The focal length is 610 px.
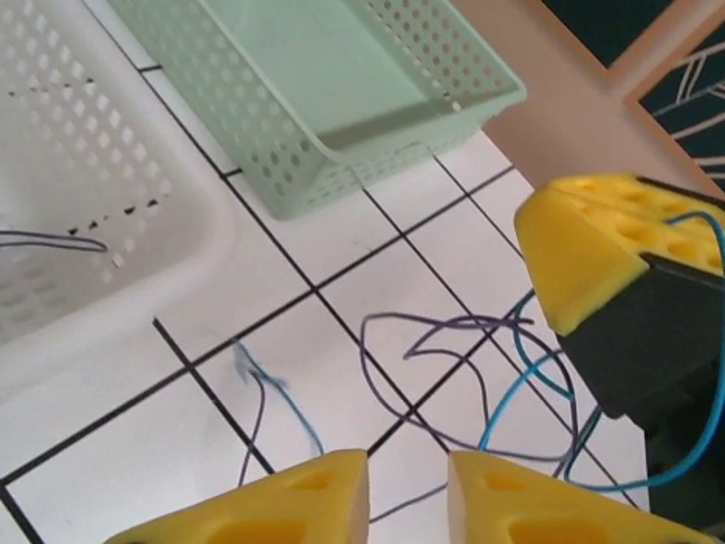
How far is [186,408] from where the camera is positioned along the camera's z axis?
0.326m

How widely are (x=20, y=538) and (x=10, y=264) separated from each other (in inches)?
5.18

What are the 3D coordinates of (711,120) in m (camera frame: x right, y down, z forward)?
(0.314, -0.137, 0.526)

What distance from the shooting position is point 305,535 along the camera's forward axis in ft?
0.223

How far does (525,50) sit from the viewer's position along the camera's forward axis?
0.609m

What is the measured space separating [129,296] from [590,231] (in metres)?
0.164

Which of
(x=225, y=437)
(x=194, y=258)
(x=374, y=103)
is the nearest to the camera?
(x=194, y=258)

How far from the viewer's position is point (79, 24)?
28.7 cm

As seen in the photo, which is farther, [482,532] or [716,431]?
[716,431]

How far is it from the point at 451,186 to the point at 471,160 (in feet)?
0.176

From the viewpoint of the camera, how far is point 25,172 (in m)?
0.347

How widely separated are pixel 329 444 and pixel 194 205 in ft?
0.527

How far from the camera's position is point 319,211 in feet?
1.457

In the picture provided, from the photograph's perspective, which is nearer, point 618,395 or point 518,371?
point 618,395

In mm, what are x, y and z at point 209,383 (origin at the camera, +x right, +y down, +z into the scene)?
(-82, 60, 340)

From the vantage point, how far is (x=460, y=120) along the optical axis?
0.458m

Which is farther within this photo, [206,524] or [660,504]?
[660,504]

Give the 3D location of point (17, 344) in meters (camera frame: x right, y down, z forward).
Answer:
(-0.111, 0.023, 0.204)

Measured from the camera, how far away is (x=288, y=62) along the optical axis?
0.513 metres

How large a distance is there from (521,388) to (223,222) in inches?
10.79

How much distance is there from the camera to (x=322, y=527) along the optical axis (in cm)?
6.9

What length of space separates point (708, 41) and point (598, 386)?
466 millimetres

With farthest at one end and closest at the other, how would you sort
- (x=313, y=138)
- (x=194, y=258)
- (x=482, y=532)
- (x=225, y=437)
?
(x=313, y=138), (x=225, y=437), (x=194, y=258), (x=482, y=532)
